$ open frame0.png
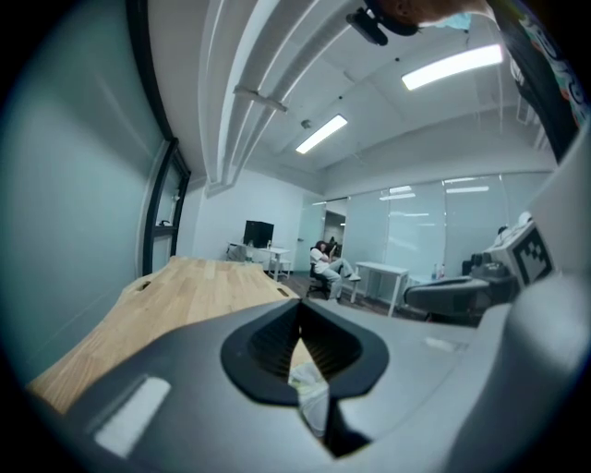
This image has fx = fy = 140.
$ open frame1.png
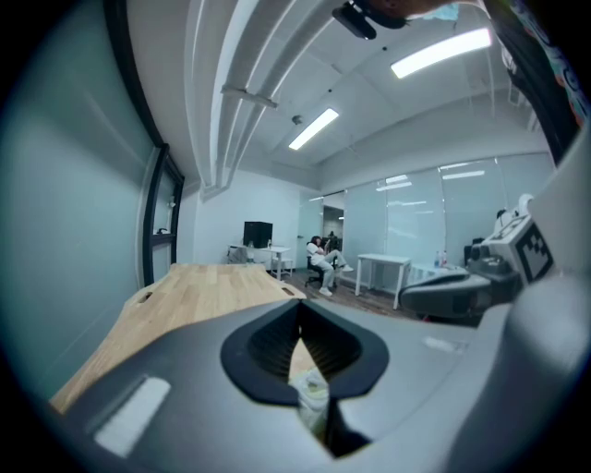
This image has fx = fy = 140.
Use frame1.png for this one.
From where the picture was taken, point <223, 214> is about 2.95 metres away.
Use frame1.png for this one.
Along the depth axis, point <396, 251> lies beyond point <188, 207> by 0.67 metres.
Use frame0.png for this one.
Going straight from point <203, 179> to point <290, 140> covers 2.30 metres.
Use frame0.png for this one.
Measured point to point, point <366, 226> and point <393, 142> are 2.21 metres apart.
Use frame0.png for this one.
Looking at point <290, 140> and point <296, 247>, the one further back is point <296, 247>.
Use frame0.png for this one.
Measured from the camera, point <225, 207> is 2.97 metres away.
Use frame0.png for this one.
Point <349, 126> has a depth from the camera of 2.44 metres.
